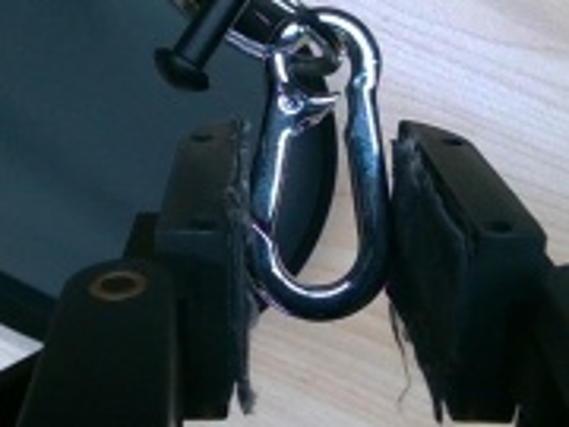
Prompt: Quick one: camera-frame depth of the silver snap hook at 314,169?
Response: Approximately 283 mm.

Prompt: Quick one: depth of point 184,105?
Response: Approximately 281 mm.

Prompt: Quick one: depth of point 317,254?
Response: Approximately 288 mm.

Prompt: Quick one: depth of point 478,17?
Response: Approximately 294 mm.

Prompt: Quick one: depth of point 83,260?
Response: Approximately 278 mm.

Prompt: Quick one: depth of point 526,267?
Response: Approximately 74 mm.

